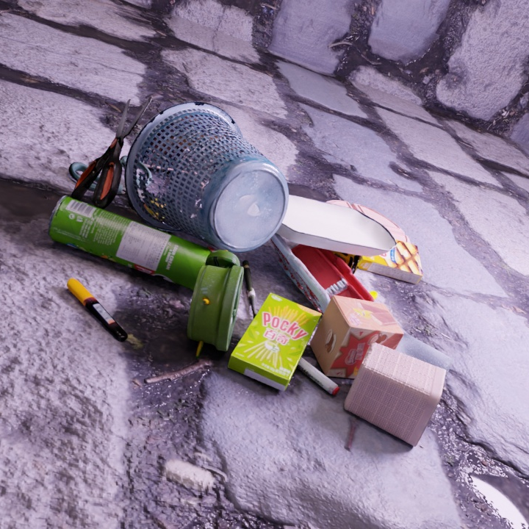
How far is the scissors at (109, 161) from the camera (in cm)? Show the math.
Edges: (149, 95), (94, 206)
Physical size across the line of sight ≈ 19.6 cm
Apparent size = sqrt((149 - 94)^2 + (206 - 95)^2) = 124 px
Focal length ≈ 670 px
Distance = focal length * physical size / apparent size = 670 * 19.6 / 124 = 105.9 cm
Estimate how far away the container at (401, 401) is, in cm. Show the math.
Edges: (358, 372), (434, 410)
Physical size across the line of sight ≈ 11.7 cm
Apparent size = sqrt((434 - 358)^2 + (410 - 372)^2) = 85 px
Distance = focal length * physical size / apparent size = 670 * 11.7 / 85 = 92.2 cm
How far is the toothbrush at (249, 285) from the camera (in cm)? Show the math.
Edges: (243, 260), (255, 315)
Physical size across the line of sight ≈ 8.9 cm
Apparent size = sqrt((255 - 243)^2 + (315 - 260)^2) = 56 px
Distance = focal length * physical size / apparent size = 670 * 8.9 / 56 = 106.5 cm
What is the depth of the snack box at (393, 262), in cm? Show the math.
Edges: (359, 258), (422, 275)
Physical size across the line of sight ≈ 13.2 cm
Apparent size = sqrt((422 - 359)^2 + (275 - 258)^2) = 65 px
Distance = focal length * physical size / apparent size = 670 * 13.2 / 65 = 136.1 cm
